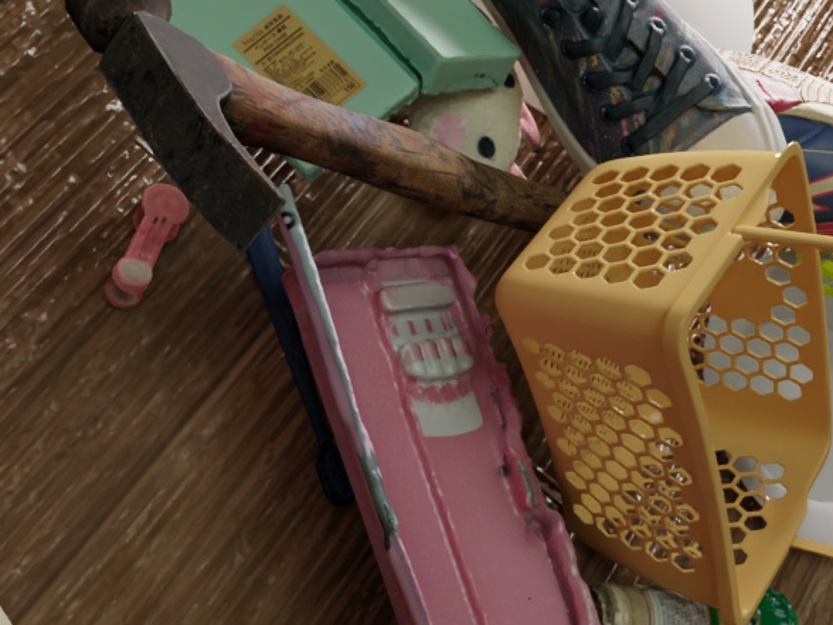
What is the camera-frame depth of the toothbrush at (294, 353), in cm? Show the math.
Edges: (260, 231), (340, 507)
True size across the line of sight ≈ 13.0 cm
Apparent size = √((340 - 260)² + (507 - 231)²) = 287 px
Focal length ≈ 1300 px
Distance from the camera = focal length × true size / apparent size = 1300 × 13.0 / 287 = 58.9 cm
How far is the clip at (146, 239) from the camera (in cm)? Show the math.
Edges: (174, 185), (113, 307)
True size across the line of sight ≈ 5.9 cm
Apparent size = √((174 - 113)² + (307 - 185)²) = 136 px
Distance from the camera = focal length × true size / apparent size = 1300 × 5.9 / 136 = 56.4 cm
